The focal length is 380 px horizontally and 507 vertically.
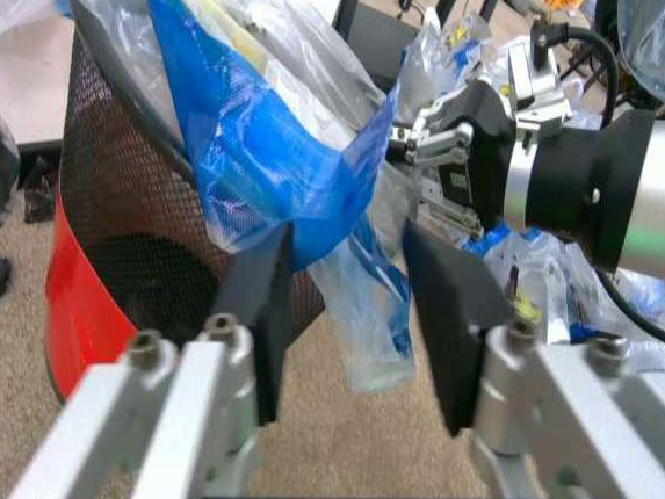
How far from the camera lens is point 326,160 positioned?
146 mm

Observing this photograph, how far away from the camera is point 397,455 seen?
52.5 centimetres

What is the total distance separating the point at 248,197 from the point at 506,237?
0.744m

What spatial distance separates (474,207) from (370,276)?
14.8 centimetres

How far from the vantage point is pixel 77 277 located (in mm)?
230

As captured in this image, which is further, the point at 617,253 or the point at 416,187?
the point at 416,187

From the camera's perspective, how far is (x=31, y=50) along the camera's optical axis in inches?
15.71

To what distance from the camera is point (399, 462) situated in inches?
20.49

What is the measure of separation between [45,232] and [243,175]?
474 millimetres

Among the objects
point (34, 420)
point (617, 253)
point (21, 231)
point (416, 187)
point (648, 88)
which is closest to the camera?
point (617, 253)

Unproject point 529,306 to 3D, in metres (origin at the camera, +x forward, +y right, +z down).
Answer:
(0.731, 0.378, 0.082)

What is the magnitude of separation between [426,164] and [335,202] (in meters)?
0.150

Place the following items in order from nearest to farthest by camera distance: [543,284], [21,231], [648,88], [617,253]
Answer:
[617,253], [21,231], [543,284], [648,88]

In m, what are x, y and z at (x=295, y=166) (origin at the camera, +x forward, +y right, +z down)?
(0.139, -0.014, -0.023)

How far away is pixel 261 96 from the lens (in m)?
0.139

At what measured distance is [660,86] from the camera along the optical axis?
146.5cm

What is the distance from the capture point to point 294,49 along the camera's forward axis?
10.91 inches

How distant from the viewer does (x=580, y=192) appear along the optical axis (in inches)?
8.45

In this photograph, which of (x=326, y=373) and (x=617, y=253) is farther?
(x=326, y=373)

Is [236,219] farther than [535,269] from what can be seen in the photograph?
No

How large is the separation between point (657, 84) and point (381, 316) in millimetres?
1859

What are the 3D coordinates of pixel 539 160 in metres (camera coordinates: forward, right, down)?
(0.225, 0.122, -0.039)

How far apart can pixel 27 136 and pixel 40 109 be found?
33 millimetres
